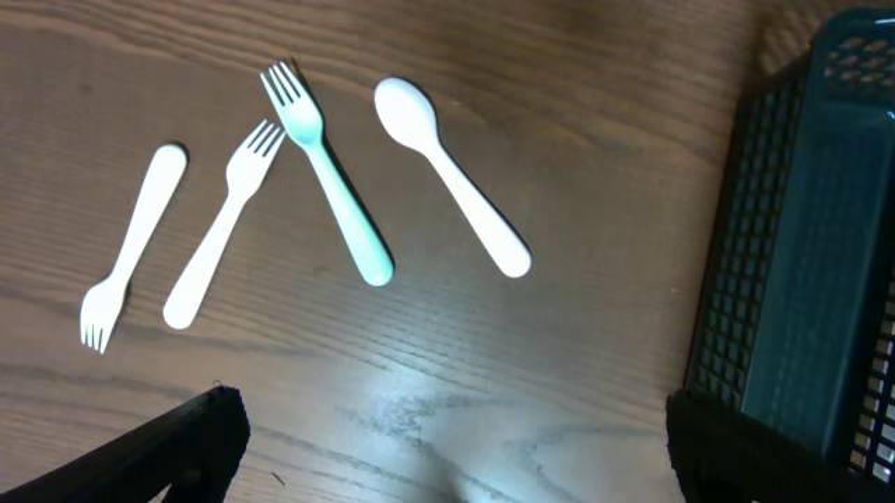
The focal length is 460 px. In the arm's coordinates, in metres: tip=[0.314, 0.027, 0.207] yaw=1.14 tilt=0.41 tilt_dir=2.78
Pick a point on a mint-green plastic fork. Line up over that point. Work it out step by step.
Mint-green plastic fork: pixel (290, 98)
Going straight down, the gripper lands at: (458, 287)
Offset right in the picture ≈ -0.116 m
Offset up in the picture ≈ 0.127 m
Picture right, in the arm's axes = (cos(yaw), sin(yaw)) = (cos(1.14), sin(1.14)) = (0.418, 0.909)
Picture up, in the arm's axes = (-sin(yaw), cos(yaw)) = (-0.909, 0.418)
Move = offset right × picture right + offset up × picture up = -0.116 × (0.418, 0.909) + 0.127 × (-0.909, 0.418) = (-0.164, -0.052) m
New position = tip + move = (0.314, 0.027) + (-0.164, -0.052) = (0.150, -0.025) m
Length of the move = √((-0.164)² + (-0.052)²) = 0.172 m
Lined up already (within 0.02 m)? 0.172 ≥ 0.02, so no
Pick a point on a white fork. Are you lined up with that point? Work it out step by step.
White fork: pixel (256, 152)
Going straight down, the gripper lands at: (458, 287)
Offset right in the picture ≈ -0.140 m
Offset up in the picture ≈ 0.091 m
Picture right, in the arm's axes = (cos(yaw), sin(yaw)) = (cos(1.14), sin(1.14)) = (0.418, 0.909)
Picture up, in the arm's axes = (-sin(yaw), cos(yaw)) = (-0.909, 0.418)
Move = offset right × picture right + offset up × picture up = -0.140 × (0.418, 0.909) + 0.091 × (-0.909, 0.418) = (-0.141, -0.089) m
New position = tip + move = (0.314, 0.027) + (-0.141, -0.089) = (0.173, -0.062) m
Length of the move = √((-0.141)² + (-0.089)²) = 0.167 m
Lined up (within 0.02 m)? 0.167 ≥ 0.02, so no
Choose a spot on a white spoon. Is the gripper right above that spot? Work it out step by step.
White spoon: pixel (406, 111)
Going straight down, the gripper lands at: (458, 287)
Offset right in the picture ≈ -0.037 m
Offset up in the picture ≈ 0.118 m
Picture right, in the arm's axes = (cos(yaw), sin(yaw)) = (cos(1.14), sin(1.14)) = (0.418, 0.909)
Picture up, in the arm's axes = (-sin(yaw), cos(yaw)) = (-0.909, 0.418)
Move = offset right × picture right + offset up × picture up = -0.037 × (0.418, 0.909) + 0.118 × (-0.909, 0.418) = (-0.123, 0.016) m
New position = tip + move = (0.314, 0.027) + (-0.123, 0.016) = (0.191, 0.043) m
Length of the move = √((-0.123)² + 0.016²) = 0.124 m
Lined up (within 0.02 m)? 0.124 ≥ 0.02, so no
